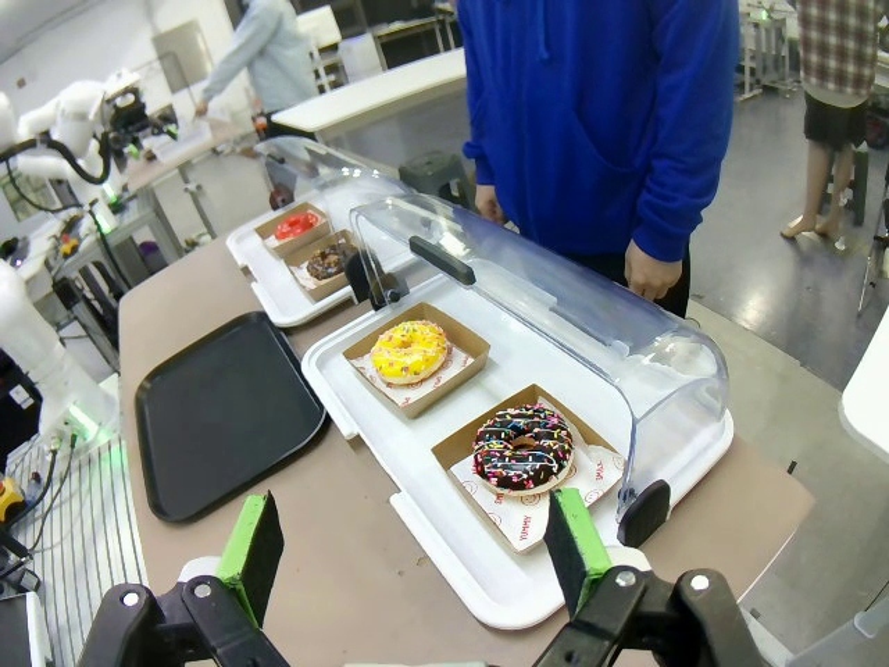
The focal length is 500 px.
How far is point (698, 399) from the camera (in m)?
0.351
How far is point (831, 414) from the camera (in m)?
1.232
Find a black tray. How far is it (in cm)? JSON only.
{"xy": [227, 409], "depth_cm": 64.0}
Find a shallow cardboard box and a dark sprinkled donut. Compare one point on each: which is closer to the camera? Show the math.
Shallow cardboard box: pixel (461, 336), depth: about 59.8 cm
Dark sprinkled donut: pixel (522, 450), depth: about 44.3 cm
Comparison: 44.3 < 59.8
Closer: dark sprinkled donut
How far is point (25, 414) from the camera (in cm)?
128.6
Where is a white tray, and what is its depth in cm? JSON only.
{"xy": [510, 591], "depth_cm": 38.1}
